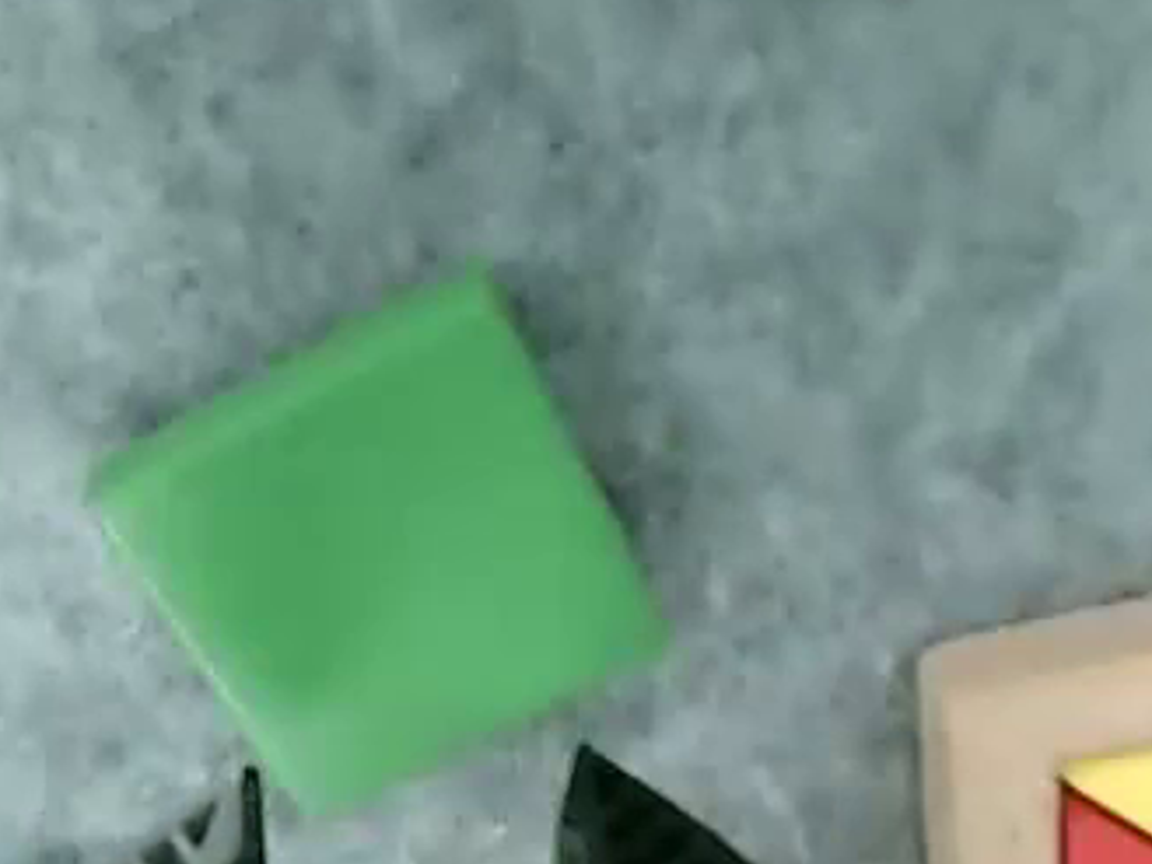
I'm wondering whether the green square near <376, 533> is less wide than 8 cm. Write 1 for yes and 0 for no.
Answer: 1
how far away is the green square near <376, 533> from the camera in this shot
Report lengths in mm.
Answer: The camera is 133 mm from the green square near <376, 533>.
